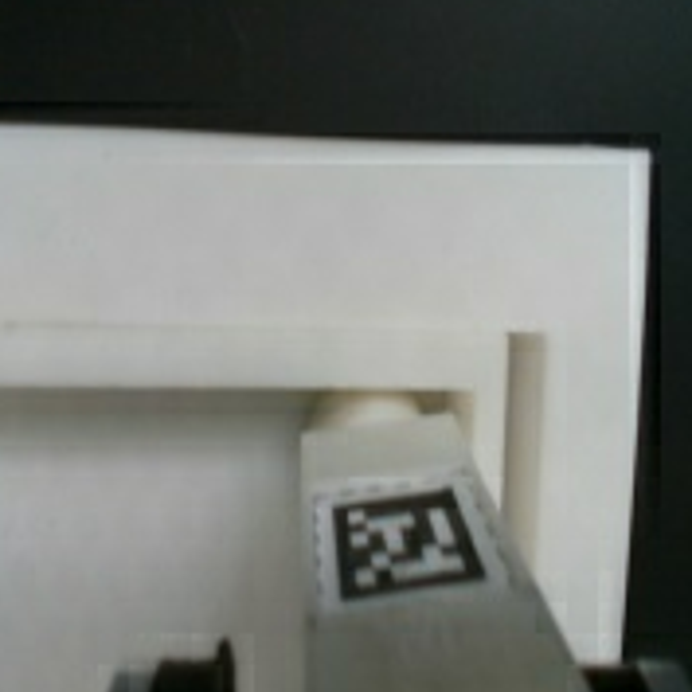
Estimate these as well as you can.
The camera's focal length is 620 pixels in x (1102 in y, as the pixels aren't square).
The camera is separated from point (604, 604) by 5 inches.
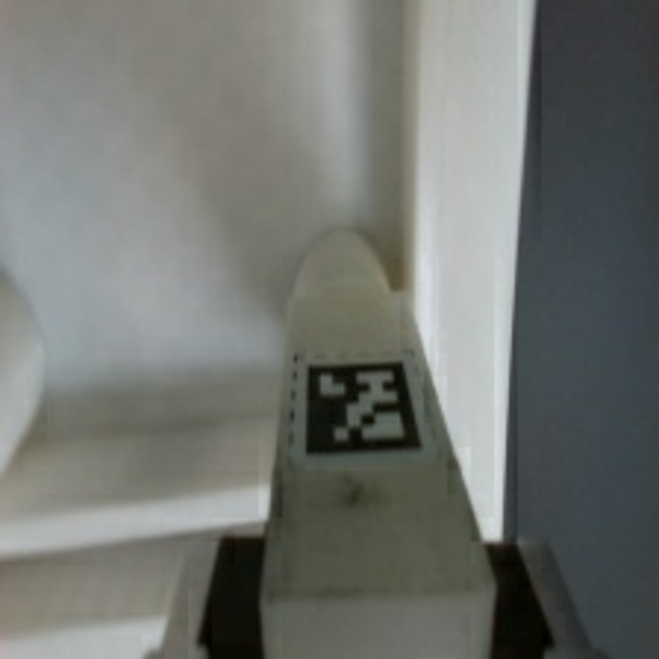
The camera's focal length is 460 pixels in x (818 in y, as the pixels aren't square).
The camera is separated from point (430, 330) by 5 inches.
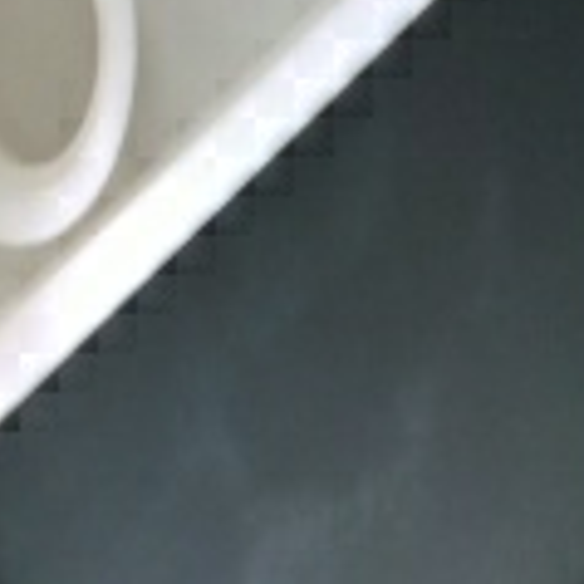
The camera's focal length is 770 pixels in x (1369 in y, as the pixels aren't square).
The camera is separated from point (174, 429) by 6 inches.
